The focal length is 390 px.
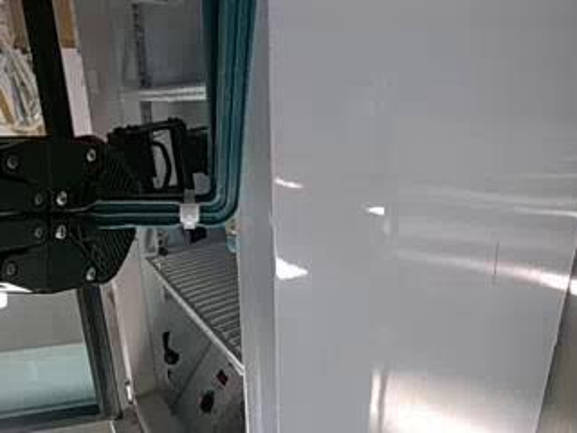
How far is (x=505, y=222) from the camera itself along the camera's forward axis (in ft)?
1.22

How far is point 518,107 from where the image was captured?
0.33 metres

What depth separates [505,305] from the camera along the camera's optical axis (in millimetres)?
419

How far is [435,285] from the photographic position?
33.0 cm

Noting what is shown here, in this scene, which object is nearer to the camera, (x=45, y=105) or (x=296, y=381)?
(x=296, y=381)

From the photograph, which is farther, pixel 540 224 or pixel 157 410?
pixel 157 410

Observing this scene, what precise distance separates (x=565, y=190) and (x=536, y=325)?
0.17 meters

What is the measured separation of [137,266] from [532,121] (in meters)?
0.62

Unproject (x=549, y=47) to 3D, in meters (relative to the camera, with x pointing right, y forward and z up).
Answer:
(0.216, 0.338, 0.141)

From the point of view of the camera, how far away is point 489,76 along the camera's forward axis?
0.980 feet

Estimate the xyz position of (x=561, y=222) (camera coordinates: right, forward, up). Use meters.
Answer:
(0.298, 0.446, -0.007)

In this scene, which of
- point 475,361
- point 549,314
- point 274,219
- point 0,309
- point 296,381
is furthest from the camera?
point 0,309

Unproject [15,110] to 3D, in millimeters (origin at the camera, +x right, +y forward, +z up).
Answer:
(-433, 585, 167)

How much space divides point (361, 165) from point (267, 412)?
17.6 centimetres

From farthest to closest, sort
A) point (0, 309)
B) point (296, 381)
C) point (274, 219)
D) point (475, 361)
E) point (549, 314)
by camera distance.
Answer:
1. point (0, 309)
2. point (549, 314)
3. point (475, 361)
4. point (296, 381)
5. point (274, 219)

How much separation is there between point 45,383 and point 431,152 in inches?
33.06

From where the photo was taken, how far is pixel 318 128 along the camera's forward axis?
0.712ft

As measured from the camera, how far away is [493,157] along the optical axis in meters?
0.33

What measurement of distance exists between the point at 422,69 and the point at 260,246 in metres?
0.15

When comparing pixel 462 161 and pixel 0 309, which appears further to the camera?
pixel 0 309

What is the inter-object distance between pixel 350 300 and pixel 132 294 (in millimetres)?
554

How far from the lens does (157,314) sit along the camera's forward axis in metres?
0.75

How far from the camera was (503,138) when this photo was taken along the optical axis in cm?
33.2
